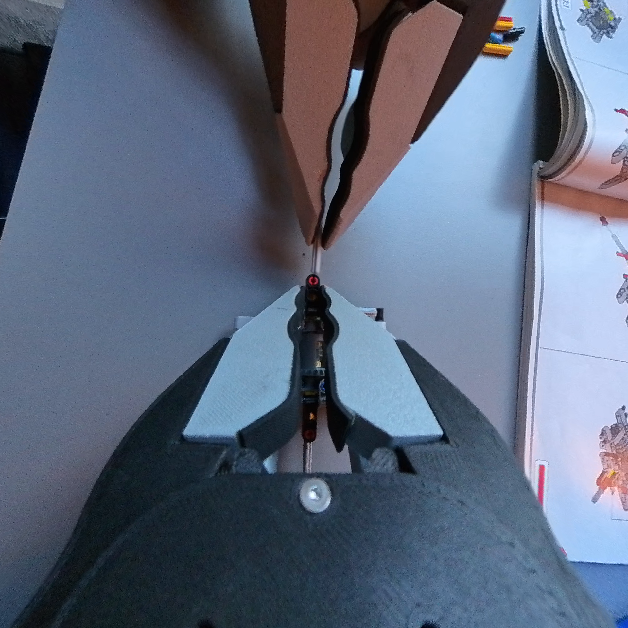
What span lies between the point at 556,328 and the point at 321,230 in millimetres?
177

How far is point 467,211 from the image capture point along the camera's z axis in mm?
189

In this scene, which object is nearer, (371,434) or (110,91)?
(371,434)

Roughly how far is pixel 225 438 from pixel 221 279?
0.12 m

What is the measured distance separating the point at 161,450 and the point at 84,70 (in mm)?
232

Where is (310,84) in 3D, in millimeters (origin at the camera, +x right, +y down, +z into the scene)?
(-1, -87, 100)

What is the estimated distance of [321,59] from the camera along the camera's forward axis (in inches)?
3.78

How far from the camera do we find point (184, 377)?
8.0 centimetres

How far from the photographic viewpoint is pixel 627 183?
17.8 cm

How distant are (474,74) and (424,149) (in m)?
0.08

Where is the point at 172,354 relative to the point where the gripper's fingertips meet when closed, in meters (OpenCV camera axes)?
(-0.082, 0.037, 0.001)

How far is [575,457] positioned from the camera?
0.18 m

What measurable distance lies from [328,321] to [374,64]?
10.0cm

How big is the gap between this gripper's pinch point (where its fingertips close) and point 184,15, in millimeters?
203

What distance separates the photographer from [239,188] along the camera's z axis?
0.553 feet

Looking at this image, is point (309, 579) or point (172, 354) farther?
point (172, 354)

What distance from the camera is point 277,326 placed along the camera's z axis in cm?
10.2

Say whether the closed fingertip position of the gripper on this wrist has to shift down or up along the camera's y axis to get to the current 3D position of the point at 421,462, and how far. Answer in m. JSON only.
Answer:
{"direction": "down", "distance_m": 0.047}

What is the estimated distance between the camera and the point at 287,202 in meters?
0.17

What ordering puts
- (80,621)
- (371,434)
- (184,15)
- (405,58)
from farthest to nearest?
(184,15)
(405,58)
(371,434)
(80,621)

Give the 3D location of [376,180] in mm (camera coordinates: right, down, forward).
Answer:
(30, -64, 126)

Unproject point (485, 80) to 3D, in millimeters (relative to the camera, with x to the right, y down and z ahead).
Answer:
(131, -178, 201)

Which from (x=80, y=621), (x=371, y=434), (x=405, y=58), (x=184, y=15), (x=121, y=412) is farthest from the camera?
(x=184, y=15)

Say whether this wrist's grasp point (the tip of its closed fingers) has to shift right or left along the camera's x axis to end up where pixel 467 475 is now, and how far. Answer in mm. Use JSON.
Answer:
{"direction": "right", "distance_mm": 34}

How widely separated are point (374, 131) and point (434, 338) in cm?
12.6

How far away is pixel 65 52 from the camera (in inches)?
6.34

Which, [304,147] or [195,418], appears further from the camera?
[304,147]
